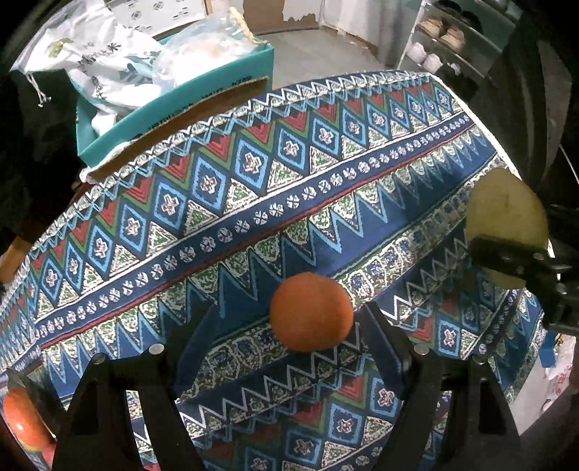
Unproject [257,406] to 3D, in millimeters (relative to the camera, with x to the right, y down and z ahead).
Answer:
(-21, 110, 121)

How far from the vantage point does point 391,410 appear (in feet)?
0.39

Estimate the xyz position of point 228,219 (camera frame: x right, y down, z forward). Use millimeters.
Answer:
(-44, -18, 157)

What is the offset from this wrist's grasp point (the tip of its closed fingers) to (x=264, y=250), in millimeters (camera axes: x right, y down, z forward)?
(-16, -30, 25)

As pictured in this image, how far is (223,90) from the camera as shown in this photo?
27.7cm

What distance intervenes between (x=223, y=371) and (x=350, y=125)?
0.23m

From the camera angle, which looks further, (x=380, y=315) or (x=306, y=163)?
(x=306, y=163)

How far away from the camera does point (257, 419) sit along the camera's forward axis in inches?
4.60

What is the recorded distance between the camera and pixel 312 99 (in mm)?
179

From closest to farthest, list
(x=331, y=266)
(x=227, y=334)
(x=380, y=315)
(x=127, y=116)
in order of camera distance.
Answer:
1. (x=380, y=315)
2. (x=227, y=334)
3. (x=331, y=266)
4. (x=127, y=116)

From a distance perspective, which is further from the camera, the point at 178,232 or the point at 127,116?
the point at 127,116

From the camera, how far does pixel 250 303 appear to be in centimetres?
14.5

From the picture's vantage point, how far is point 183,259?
5.76 inches

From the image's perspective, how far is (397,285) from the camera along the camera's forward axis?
6.09 inches

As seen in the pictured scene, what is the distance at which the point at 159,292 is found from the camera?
138 millimetres

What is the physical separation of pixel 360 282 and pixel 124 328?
181 millimetres

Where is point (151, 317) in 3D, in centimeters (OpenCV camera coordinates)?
(-9.8, 5.2, 13.1)

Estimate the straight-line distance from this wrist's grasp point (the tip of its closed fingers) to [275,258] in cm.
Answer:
3.6

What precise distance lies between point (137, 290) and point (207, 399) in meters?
0.09

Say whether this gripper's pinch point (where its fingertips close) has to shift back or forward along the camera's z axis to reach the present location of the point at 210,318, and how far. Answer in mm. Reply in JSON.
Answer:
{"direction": "back", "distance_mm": 30}

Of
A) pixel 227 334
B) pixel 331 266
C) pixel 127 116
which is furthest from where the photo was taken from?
pixel 127 116

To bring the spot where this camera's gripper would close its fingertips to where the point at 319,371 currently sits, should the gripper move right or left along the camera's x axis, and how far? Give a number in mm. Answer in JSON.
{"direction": "right", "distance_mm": 21}

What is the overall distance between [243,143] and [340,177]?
3.29 inches

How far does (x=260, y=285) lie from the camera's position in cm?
14.9

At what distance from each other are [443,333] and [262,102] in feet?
0.83

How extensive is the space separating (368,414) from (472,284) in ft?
0.48
